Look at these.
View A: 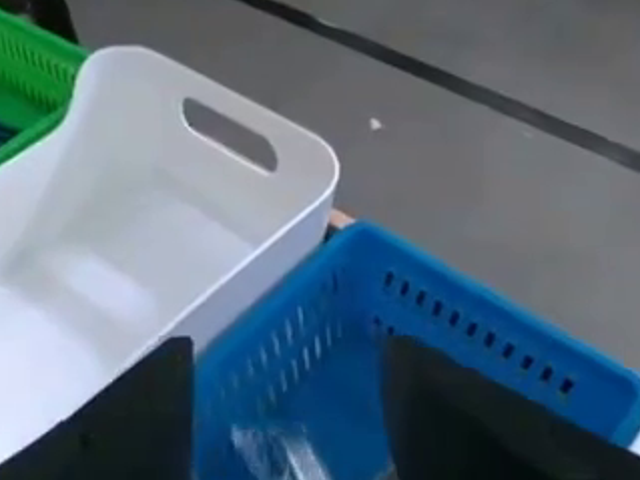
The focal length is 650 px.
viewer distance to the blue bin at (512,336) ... 232 millimeters
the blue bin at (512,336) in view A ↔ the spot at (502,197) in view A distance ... 1397 millimeters
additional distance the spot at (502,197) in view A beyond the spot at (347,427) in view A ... 1325 millimeters
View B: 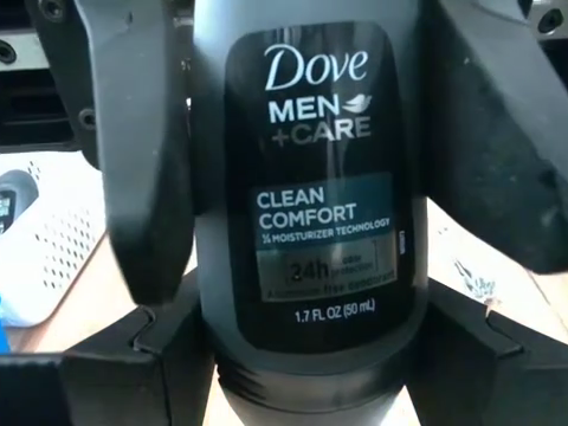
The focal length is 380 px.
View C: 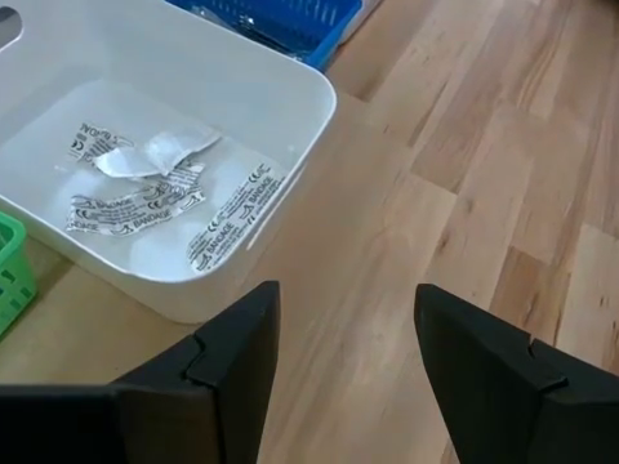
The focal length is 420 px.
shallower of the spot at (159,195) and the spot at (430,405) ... the spot at (430,405)
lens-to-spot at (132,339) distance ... 218 millimeters
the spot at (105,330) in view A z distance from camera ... 276 millimeters
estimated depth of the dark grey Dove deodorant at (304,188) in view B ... 61 millimeters
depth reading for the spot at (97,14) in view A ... 2110 millimeters
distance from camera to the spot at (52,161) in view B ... 414 millimeters
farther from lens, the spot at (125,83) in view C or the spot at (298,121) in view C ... the spot at (125,83) in view C
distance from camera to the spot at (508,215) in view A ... 1542 millimeters
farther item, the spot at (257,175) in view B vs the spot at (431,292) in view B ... the spot at (431,292) in view B
